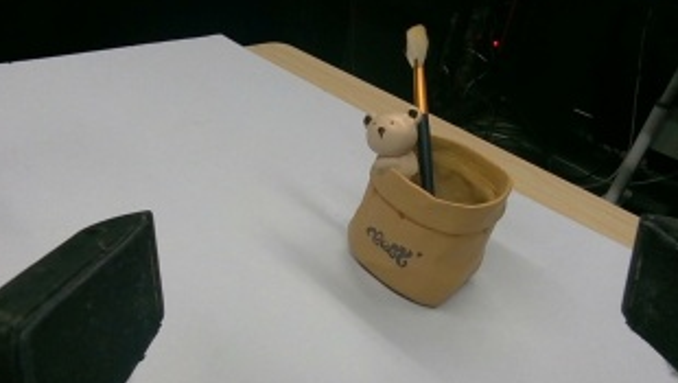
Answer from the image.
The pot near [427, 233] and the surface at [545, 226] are 157 mm apart.
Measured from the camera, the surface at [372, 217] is 274 mm away.
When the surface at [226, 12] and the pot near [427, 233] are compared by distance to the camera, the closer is the pot near [427, 233].
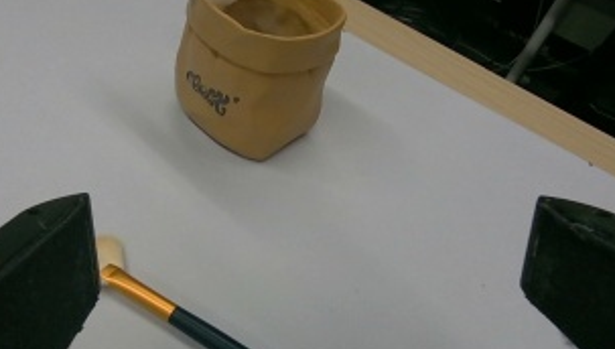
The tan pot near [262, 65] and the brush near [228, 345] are 119 mm apart.
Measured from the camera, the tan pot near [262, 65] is 197 mm away.
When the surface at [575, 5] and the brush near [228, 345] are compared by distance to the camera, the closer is the brush near [228, 345].
